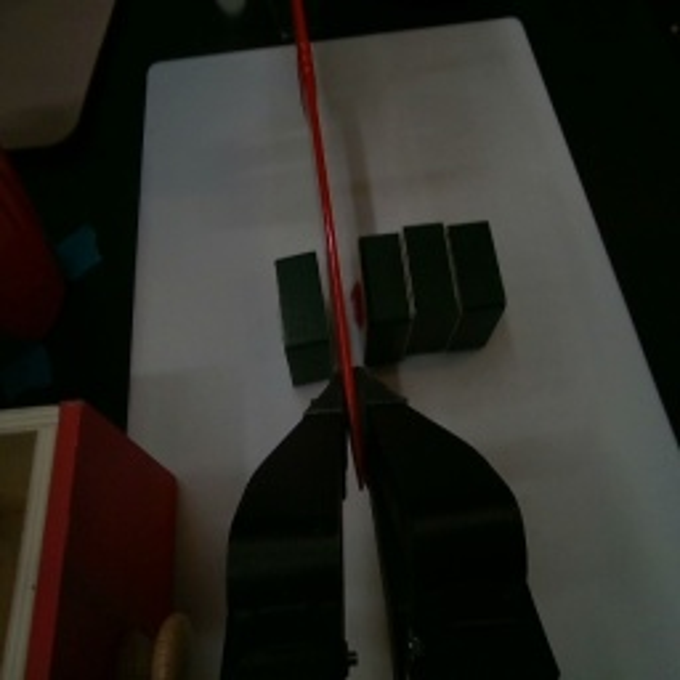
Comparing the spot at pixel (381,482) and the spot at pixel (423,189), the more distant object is the spot at pixel (423,189).
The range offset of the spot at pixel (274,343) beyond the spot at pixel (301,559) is 0.132 metres.
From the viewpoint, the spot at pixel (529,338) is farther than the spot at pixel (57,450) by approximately 0.094 metres.
